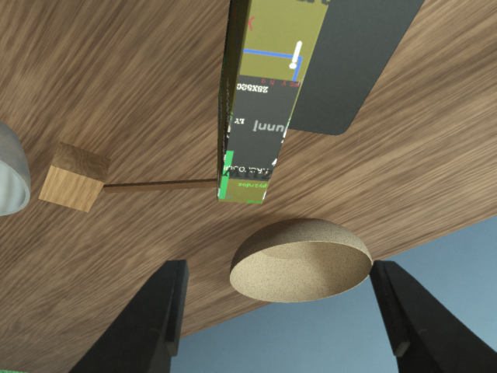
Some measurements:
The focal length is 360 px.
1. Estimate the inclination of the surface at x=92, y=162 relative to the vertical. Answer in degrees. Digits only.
0
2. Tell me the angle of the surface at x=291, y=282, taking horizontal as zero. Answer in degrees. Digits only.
58
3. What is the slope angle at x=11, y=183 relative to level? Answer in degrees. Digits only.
64
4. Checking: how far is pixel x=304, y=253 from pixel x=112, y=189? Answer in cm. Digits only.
24.9
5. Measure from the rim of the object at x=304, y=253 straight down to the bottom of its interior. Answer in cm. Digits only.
4.7
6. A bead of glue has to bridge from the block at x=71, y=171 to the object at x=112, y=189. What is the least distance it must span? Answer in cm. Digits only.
0.5
